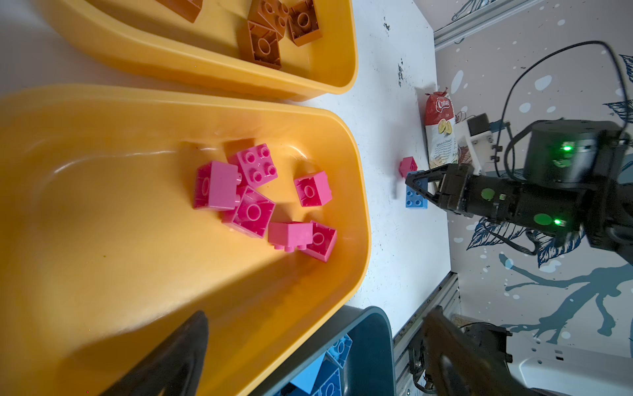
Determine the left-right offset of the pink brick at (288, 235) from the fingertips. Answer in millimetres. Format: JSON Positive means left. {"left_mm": 23}
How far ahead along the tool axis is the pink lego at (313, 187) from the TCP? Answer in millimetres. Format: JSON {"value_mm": 153}
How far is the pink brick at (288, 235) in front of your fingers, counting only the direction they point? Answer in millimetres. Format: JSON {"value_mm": 100}
